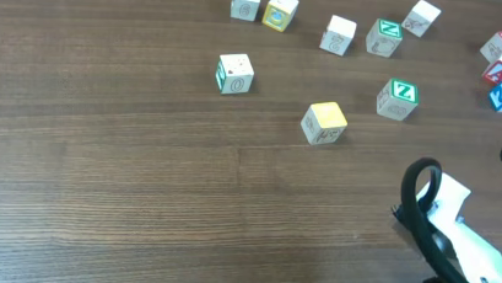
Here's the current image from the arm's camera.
1. Give your best guess for how wide the oval-marked cube located at [398, 96] is. I need it in inches. Answer in a sentence.
The oval-marked cube located at [398, 96] has a width of 1.6 inches.
